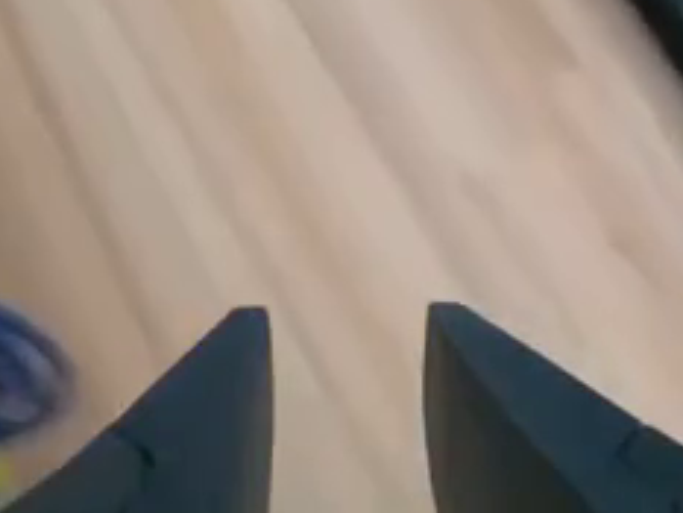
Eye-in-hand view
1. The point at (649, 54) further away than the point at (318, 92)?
Yes.
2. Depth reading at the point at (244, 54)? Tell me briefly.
It's 11.8 inches away.
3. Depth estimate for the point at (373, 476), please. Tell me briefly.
Close to 10.6 inches.
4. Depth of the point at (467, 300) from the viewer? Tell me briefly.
I'd say 11.8 inches.
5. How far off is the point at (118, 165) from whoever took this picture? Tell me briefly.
Somewhere near 10.7 inches.
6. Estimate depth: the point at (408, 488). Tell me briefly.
It's 10.7 inches away.
